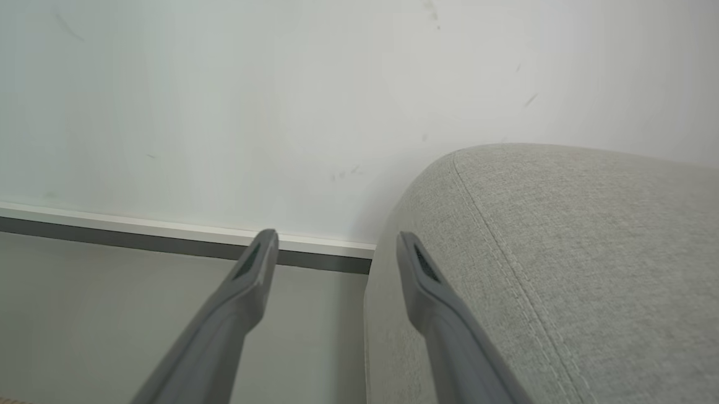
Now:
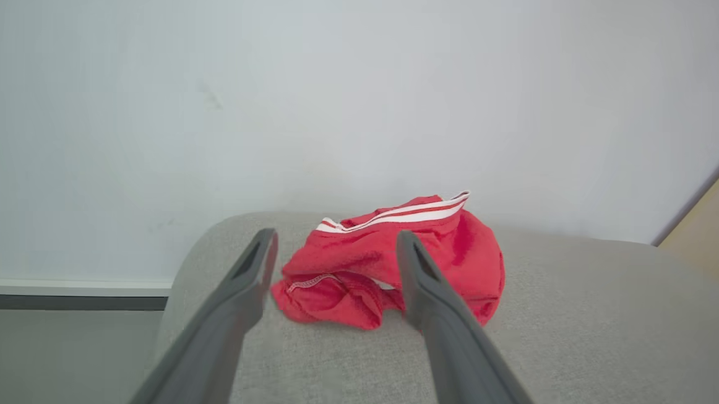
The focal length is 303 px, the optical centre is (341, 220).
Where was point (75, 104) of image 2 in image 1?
[281, 12]
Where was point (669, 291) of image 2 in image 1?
out of view
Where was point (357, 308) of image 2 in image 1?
out of view
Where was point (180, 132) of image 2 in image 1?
[388, 46]
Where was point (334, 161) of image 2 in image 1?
[568, 88]
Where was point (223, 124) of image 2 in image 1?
[441, 34]
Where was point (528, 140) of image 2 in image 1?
out of view
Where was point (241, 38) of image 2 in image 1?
out of view
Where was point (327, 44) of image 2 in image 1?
out of view
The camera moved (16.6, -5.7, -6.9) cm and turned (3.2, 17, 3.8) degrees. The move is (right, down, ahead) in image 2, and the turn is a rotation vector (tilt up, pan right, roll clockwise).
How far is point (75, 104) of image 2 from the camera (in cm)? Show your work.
Match in image 1: (281, 12)
Lens distortion: too large to triangulate
Depth ≈ 37.9 cm
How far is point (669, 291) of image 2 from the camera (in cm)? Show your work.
Match in image 1: out of view, so can't triangulate
Depth ≈ 39.3 cm
